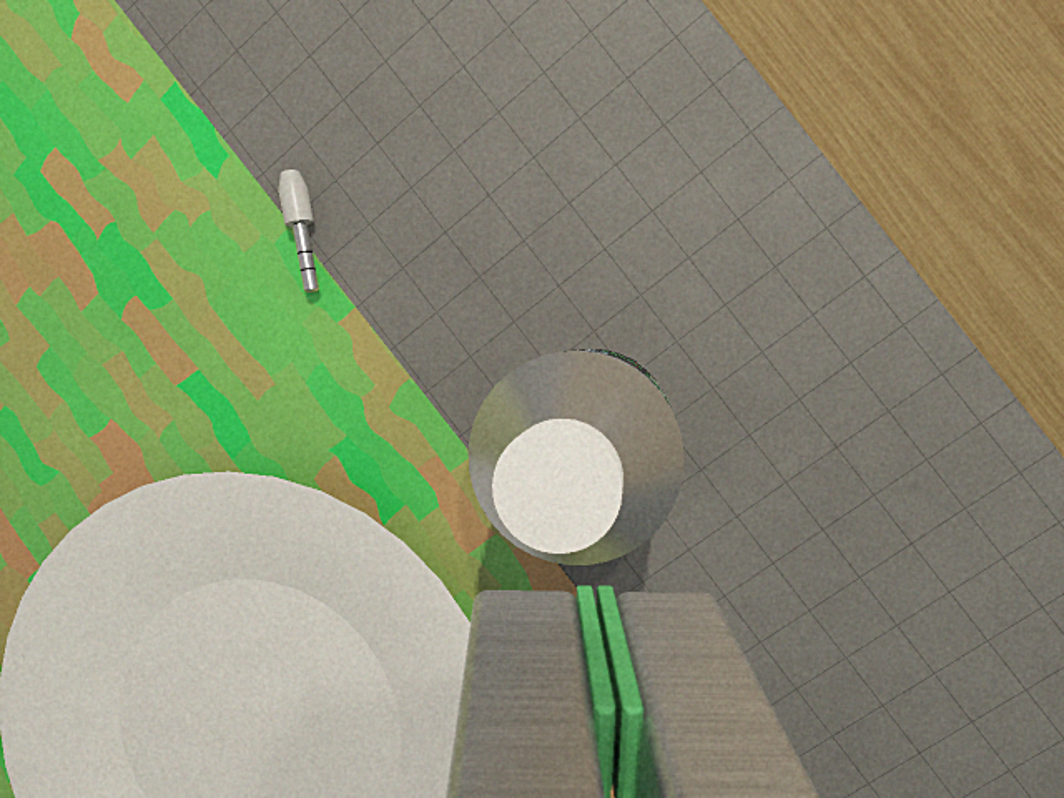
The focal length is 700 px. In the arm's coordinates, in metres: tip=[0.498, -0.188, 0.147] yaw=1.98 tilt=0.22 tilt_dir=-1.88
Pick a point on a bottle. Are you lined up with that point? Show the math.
Bottle: at (572, 461)
Where the gripper would land: (611, 512)
Gap right in the picture ≈ -0.009 m
Gap up in the picture ≈ 0.012 m
Picture right, in the arm's axes = (cos(yaw), sin(yaw)) = (cos(1.98), sin(1.98)) = (-0.398, 0.917)
Picture up, in the arm's axes = (-sin(yaw), cos(yaw)) = (-0.917, -0.398)
Move = gap right × picture right + gap up × picture up = -0.009 × (-0.398, 0.917) + 0.012 × (-0.917, -0.398) = (-0.007, -0.013) m
Target = tip + move = (0.498, -0.188) + (-0.007, -0.013) = (0.491, -0.201) m
Length of the move = √((-0.007)² + (-0.013)²) = 0.015 m
Lined up (within 0.02 m)? 0.015 < 0.02, so yes
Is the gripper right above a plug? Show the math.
Plug: at (300, 223)
Where the gripper would land: (611, 512)
Gap right in the picture ≈ -0.141 m
Gap up in the picture ≈ 0.089 m
Picture right, in the arm's axes = (cos(yaw), sin(yaw)) = (cos(1.98), sin(1.98)) = (-0.398, 0.917)
Picture up, in the arm's axes = (-sin(yaw), cos(yaw)) = (-0.917, -0.398)
Move = gap right × picture right + gap up × picture up = -0.141 × (-0.398, 0.917) + 0.089 × (-0.917, -0.398) = (-0.025, -0.165) m
Target = tip + move = (0.498, -0.188) + (-0.025, -0.165) = (0.473, -0.353) m
Length of the move = √((-0.025)² + (-0.165)²) = 0.167 m
Lined up (within 0.02 m)? 0.167 ≥ 0.02, so no
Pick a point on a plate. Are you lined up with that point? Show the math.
Plate: at (231, 652)
Where the gripper would land: (611, 512)
Gap right in the picture ≈ -0.180 m
Gap up in the picture ≈ -0.108 m
Picture right, in the arm's axes = (cos(yaw), sin(yaw)) = (cos(1.98), sin(1.98)) = (-0.398, 0.917)
Picture up, in the arm's axes = (-sin(yaw), cos(yaw)) = (-0.917, -0.398)
Move = gap right × picture right + gap up × picture up = -0.180 × (-0.398, 0.917) + (-0.108) × (-0.917, -0.398) = (0.171, -0.122) m
Target = tip + move = (0.498, -0.188) + (0.171, -0.122) = (0.669, -0.310) m
Length of the move = √(0.171² + (-0.122)²) = 0.210 m
Lined up (within 0.02 m)? 0.210 ≥ 0.02, so no
